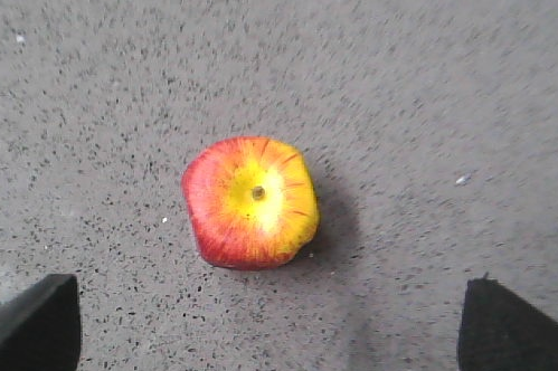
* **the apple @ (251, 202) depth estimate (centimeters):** 26
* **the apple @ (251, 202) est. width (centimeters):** 6
